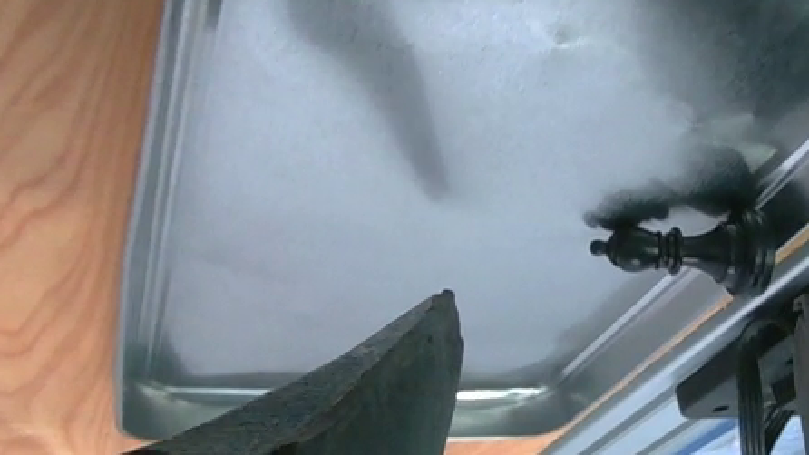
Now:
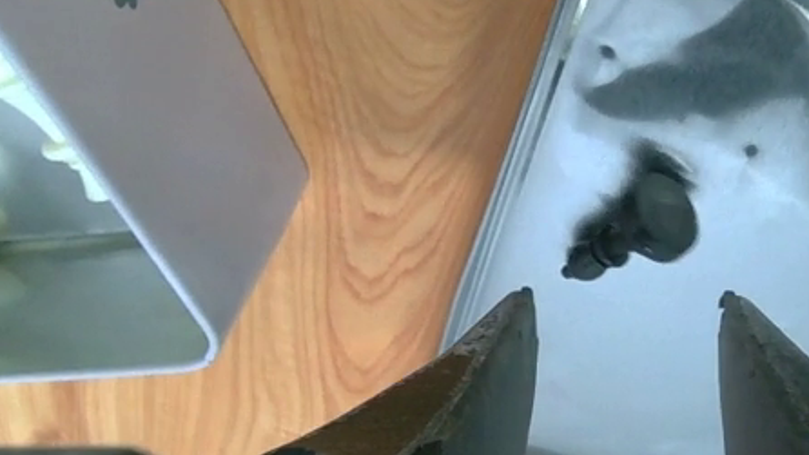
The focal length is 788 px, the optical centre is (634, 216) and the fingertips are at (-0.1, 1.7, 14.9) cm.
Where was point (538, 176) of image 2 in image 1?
[227, 75]
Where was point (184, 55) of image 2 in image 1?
out of view
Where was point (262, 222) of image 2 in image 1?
out of view
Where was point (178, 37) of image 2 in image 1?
out of view
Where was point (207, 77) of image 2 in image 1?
out of view
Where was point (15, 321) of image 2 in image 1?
out of view
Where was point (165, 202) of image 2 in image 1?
out of view
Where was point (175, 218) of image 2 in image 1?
out of view
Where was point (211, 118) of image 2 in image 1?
out of view
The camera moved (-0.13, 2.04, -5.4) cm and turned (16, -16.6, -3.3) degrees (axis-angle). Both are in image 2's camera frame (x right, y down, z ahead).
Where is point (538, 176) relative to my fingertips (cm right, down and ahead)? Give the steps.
Same point in image 1: (227, 75)
Lens distortion: small
Without the rotation = (227, 75) rotated by (-16, 16.6, 3.3) degrees = (491, 286)
Parallax in y = 286 − 176 = 110 px
Pixels from centre = 286 − 216 = 70 px
Depth = (focal length × move down − pixels from centre × move ahead) ÷ parallax = (788 × 2.04 − 70 × (-5.4)) ÷ 110 = (1607.52 − (-378)) ÷ 110 = 1985.52 ÷ 110 = 18.1 cm
Right of the camera = (x − centre x) × depth ÷ focal length = (538 − 634) × 18.1 ÷ 788 = -2.2 cm
Down from the camera = (y − centre y) × depth ÷ focal length = (176 − 216) × 18.1 ÷ 788 = -0.9 cm
From the fingertips = (right, down, depth) − fingertips = (-2.2, -0.9, 18.1) − (-0.1, 1.7, 14.9) = (-2.1, -2.6, 3.2) cm
Between the fingers? no
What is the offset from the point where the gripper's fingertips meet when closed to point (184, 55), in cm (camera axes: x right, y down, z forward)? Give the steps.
Same point in image 1: out of view, so can't triangulate
Depth ≈ 14.0 cm
Right of the camera = (x − centre x) × depth ÷ focal length = (184 − 634) × 14.0 ÷ 788 = -8.0 cm
Down from the camera = (y − centre y) × depth ÷ focal length = (55 − 216) × 14.0 ÷ 788 = -2.9 cm
From the fingertips = (right, down, depth) − fingertips = (-8.0, -2.9, 14.0) − (-0.1, 1.7, 14.9) = (-7.9, -4.6, -0.9) cm
Between the fingers? no
